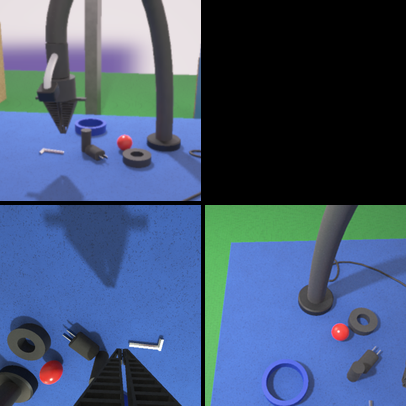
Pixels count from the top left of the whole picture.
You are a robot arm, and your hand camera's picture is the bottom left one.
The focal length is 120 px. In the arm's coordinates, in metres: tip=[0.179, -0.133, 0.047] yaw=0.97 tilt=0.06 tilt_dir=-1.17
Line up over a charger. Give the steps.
Charger: pixel (82, 345)
Spot straight below the gripper: (121, 321)
Offset right in the image ≈ -0.062 m
Offset up in the image ≈ -0.035 m
Image right, in the arm's axes = (cos(yaw), sin(yaw)) = (cos(0.97), sin(0.97)) = (0.565, 0.825)
Image up, in the arm's axes = (-sin(yaw), cos(yaw)) = (-0.825, 0.565)
Move = offset right · image right + offset up · image up = -0.062 · (0.565, 0.825) + (-0.035) · (-0.825, 0.565) = (-0.006, -0.071) m
New position = tip + move = (0.179, -0.133) + (-0.006, -0.071) = (0.173, -0.204) m
Length of the move = √((-0.006)² + (-0.071)²) = 0.071 m
Already lined up (within 0.02 m)? 0.071 ≥ 0.02, so no
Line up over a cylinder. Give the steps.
Cylinder: pixel (98, 363)
Spot straight below the gripper: (121, 321)
Offset right in the image ≈ -0.035 m
Offset up in the image ≈ -0.064 m
Image right, in the arm's axes = (cos(yaw), sin(yaw)) = (cos(0.97), sin(0.97)) = (0.565, 0.825)
Image up, in the arm's axes = (-sin(yaw), cos(yaw)) = (-0.825, 0.565)
Move = offset right · image right + offset up · image up = -0.035 · (0.565, 0.825) + (-0.064) · (-0.825, 0.565) = (0.033, -0.065) m
New position = tip + move = (0.179, -0.133) + (0.033, -0.065) = (0.212, -0.198) m
Length of the move = √(0.033² + (-0.065)²) = 0.073 m
Already lined up (within 0.02 m)? 0.073 ≥ 0.02, so no
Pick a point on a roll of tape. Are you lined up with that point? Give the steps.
Roll of tape: pixel (25, 347)
Spot straight below the gripper: (121, 321)
Offset right in the image ≈ -0.178 m
Offset up in the image ≈ -0.057 m
Image right, in the arm's axes = (cos(yaw), sin(yaw)) = (cos(0.97), sin(0.97)) = (0.565, 0.825)
Image up, in the arm's axes = (-sin(yaw), cos(yaw)) = (-0.825, 0.565)
Move = offset right · image right + offset up · image up = -0.178 · (0.565, 0.825) + (-0.057) · (-0.825, 0.565) = (-0.054, -0.179) m
New position = tip + move = (0.179, -0.133) + (-0.054, -0.179) = (0.125, -0.312) m
Length of the move = √((-0.054)² + (-0.179)²) = 0.187 m
Lined up (within 0.02 m)? 0.187 ≥ 0.02, so no
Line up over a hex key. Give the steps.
Hex key: pixel (148, 346)
Spot straight below the gripper: (121, 321)
Offset right in the image ≈ 0.052 m
Offset up in the image ≈ -0.043 m
Image right, in the arm's axes = (cos(yaw), sin(yaw)) = (cos(0.97), sin(0.97)) = (0.565, 0.825)
Image up, in the arm's axes = (-sin(yaw), cos(yaw)) = (-0.825, 0.565)
Move = offset right · image right + offset up · image up = 0.052 · (0.565, 0.825) + (-0.043) · (-0.825, 0.565) = (0.065, 0.019) m
New position = tip + move = (0.179, -0.133) + (0.065, 0.019) = (0.244, -0.114) m
Length of the move = √(0.065² + 0.019²) = 0.068 m
Already lined up (within 0.02 m)? 0.068 ≥ 0.02, so no
